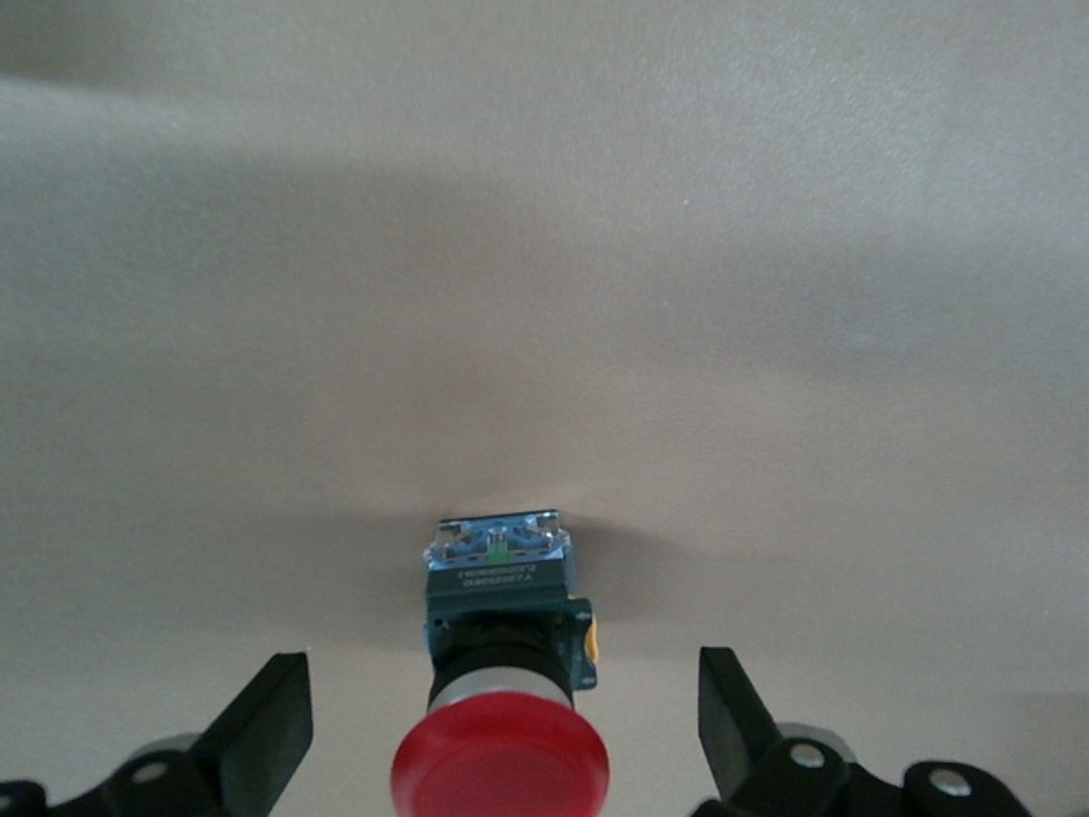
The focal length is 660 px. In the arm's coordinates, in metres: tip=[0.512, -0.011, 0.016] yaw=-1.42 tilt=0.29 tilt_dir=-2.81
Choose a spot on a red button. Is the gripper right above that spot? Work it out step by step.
Red button: pixel (501, 777)
Where the gripper would land: (508, 601)
Error right in the picture ≈ 0.000 m
Error up in the picture ≈ 0.022 m, after correcting for the viewing angle (in raw pixels, the point is below the landing spot)
Picture right, in the arm's axes = (cos(yaw), sin(yaw)) = (cos(-1.42), sin(-1.42)) = (0.150, -0.989)
Picture up, in the arm's axes = (-sin(yaw), cos(yaw)) = (0.989, 0.150)
Move = error right × picture right + error up × picture up = 0.000 × (0.150, -0.989) + 0.022 × (0.989, 0.150) = (0.022, 0.003) m
New position = tip + move = (0.512, -0.011) + (0.022, 0.003) = (0.534, -0.008) m
Distance to move = √(0.022² + 0.003²) = 0.022 m
Lined up (within 0.02 m)? 0.022 ≥ 0.02, so no
